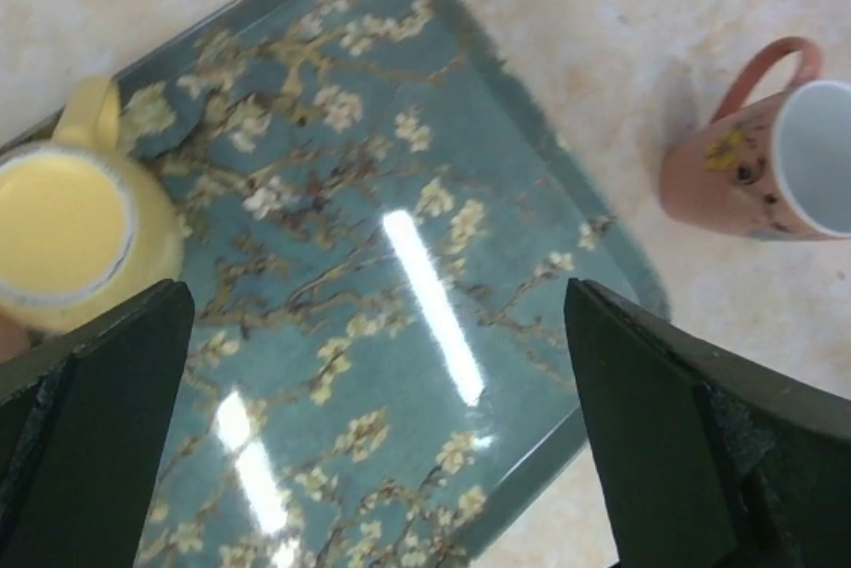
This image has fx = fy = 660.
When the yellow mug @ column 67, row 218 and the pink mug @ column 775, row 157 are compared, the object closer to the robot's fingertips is the yellow mug.
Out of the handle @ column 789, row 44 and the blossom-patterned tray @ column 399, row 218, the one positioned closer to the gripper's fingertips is the blossom-patterned tray.
